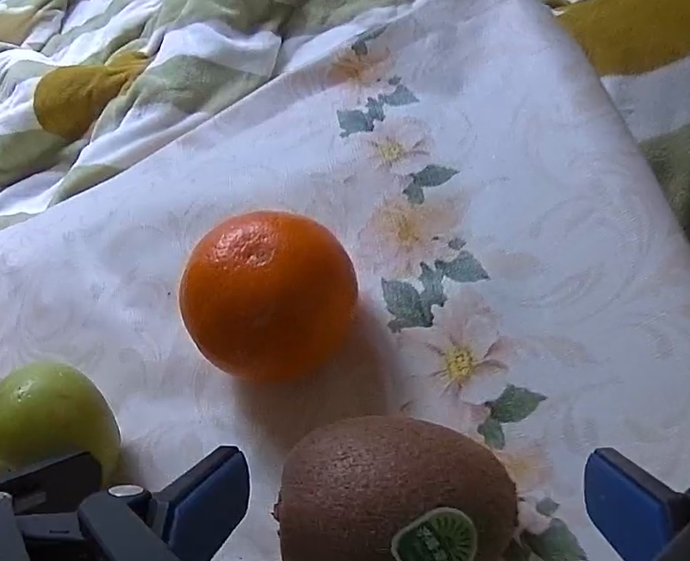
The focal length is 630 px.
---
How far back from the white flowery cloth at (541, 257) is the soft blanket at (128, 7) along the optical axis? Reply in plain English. Along the depth axis, the soft blanket at (128, 7) lies beyond the white flowery cloth at (541, 257) by 0.593 meters.
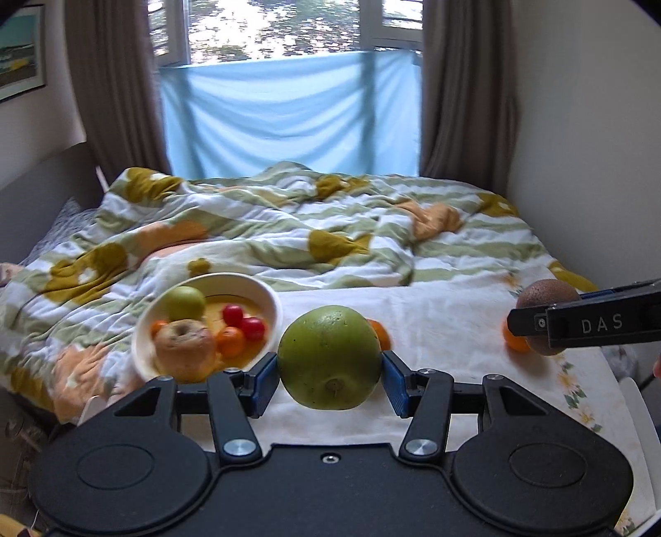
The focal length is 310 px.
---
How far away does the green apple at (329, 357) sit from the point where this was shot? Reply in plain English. In camera coordinates, the green apple at (329, 357) has a depth of 0.125 meters.
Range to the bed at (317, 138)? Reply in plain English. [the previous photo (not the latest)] The camera is separated from the bed at (317, 138) by 0.273 meters.
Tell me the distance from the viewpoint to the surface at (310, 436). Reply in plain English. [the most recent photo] Judging by eye, the surface at (310, 436) is 0.268 meters from the camera.
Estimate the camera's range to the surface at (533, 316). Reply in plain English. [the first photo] Relative to the camera, the surface at (533, 316) sits at a depth of 0.196 meters.
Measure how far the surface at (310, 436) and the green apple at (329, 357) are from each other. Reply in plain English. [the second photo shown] The real-world distance between the surface at (310, 436) and the green apple at (329, 357) is approximately 0.182 meters.
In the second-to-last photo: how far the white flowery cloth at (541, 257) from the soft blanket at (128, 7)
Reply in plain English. The vector from the white flowery cloth at (541, 257) to the soft blanket at (128, 7) has a length of 0.790 meters.
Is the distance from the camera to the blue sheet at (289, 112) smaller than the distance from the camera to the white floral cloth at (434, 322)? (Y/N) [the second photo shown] N
